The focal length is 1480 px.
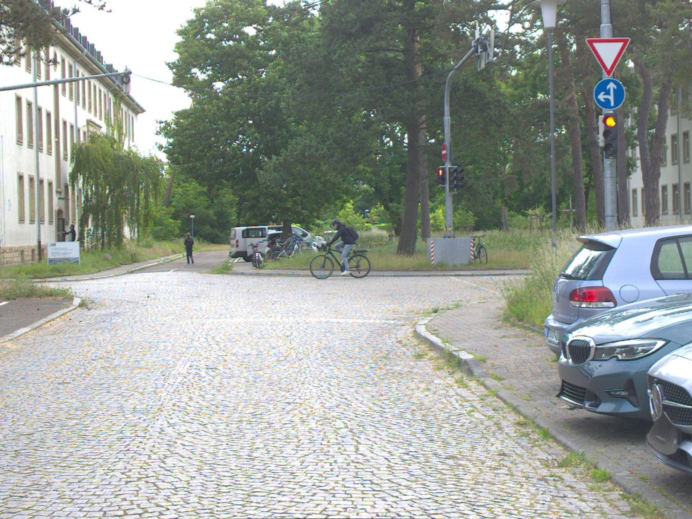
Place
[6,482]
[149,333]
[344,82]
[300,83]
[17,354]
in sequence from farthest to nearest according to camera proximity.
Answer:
1. [300,83]
2. [344,82]
3. [149,333]
4. [17,354]
5. [6,482]

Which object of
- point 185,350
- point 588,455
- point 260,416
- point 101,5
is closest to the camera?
point 588,455

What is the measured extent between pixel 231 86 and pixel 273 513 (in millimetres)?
66881

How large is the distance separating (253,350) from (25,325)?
777 cm

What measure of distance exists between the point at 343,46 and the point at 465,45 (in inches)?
190

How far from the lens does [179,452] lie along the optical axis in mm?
10286

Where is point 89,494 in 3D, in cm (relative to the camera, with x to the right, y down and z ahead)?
(-148, 135, 856)

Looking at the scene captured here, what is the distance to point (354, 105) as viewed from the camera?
178ft

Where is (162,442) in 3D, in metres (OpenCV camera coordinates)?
(-1.32, 1.30, 10.61)

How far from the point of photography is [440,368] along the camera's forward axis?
16565 mm

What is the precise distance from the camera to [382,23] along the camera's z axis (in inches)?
2149

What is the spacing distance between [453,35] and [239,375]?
122 feet

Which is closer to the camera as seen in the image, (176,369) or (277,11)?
(176,369)

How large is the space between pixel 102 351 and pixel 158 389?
492 centimetres

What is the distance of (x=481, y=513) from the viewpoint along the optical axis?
26.2 ft

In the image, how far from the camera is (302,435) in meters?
11.0

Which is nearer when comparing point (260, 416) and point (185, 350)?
point (260, 416)

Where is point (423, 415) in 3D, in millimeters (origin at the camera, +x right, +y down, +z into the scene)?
(634, 1275, 12198)

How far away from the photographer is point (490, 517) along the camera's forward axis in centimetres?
795

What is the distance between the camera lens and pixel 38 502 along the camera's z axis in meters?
8.35

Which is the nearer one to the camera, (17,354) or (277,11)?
(17,354)

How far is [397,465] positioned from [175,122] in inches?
2387

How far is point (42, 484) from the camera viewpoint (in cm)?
905
